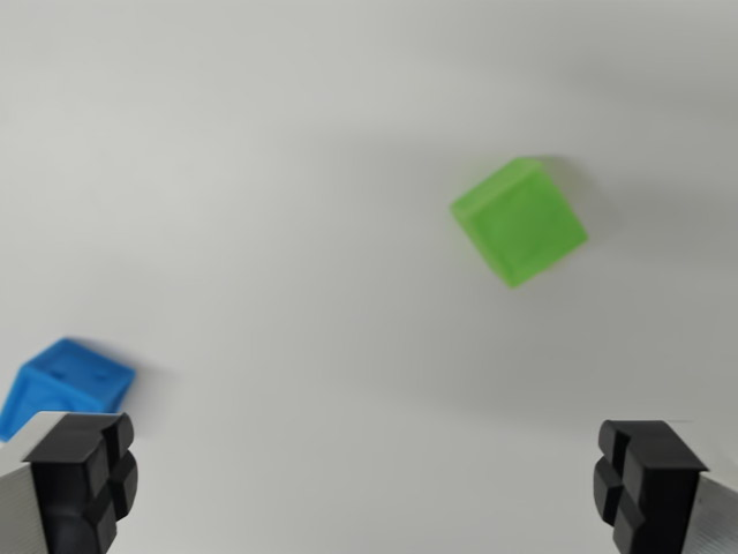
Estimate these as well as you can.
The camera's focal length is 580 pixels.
Is point (x=359, y=267) less than 200 mm away from where the picture was taken? Write 1 for yes and 0 for no.
=> 0
Could you check which is nearer to the camera, point (x=532, y=239) or point (x=194, y=528)?
=> point (x=532, y=239)
From this vantage point, how far off is point (x=290, y=351)?
=> approximately 407 mm
